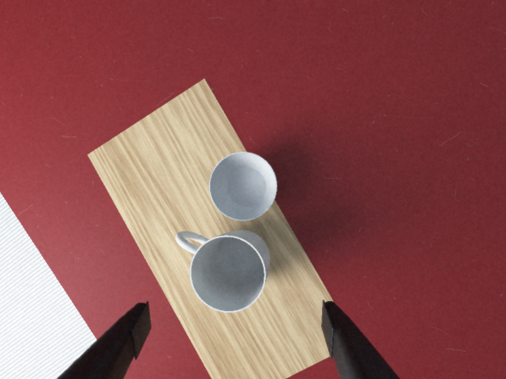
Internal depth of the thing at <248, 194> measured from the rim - 3.7 centimeters
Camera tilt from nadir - 8°
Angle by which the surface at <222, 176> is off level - 64°
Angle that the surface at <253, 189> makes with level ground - 0°
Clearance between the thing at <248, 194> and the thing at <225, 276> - 1.4 centimeters
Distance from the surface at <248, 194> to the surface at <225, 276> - 12.5 centimeters
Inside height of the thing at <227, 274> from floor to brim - 10.0 centimeters
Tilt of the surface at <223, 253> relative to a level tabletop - 0°
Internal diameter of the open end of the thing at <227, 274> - 8.6 centimeters
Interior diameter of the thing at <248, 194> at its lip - 8.8 centimeters
